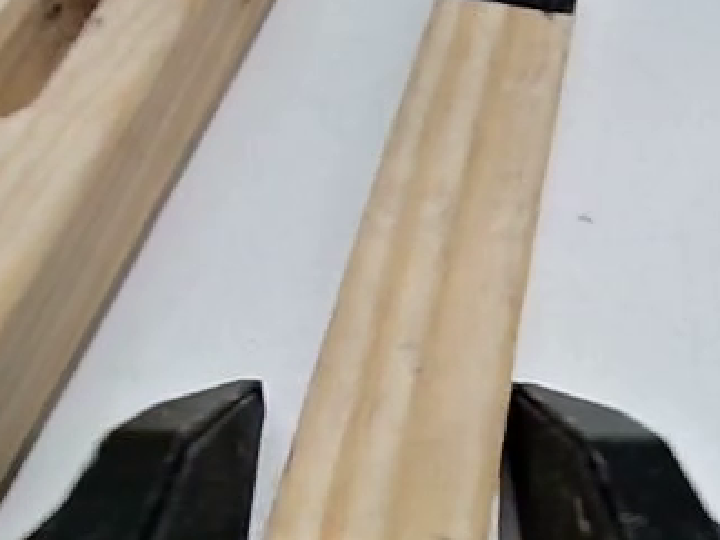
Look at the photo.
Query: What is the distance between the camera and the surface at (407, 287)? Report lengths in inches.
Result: 3.8
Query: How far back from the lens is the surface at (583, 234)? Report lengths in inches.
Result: 4.6
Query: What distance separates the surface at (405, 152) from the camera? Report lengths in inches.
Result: 4.4
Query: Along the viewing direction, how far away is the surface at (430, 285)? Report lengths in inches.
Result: 3.8
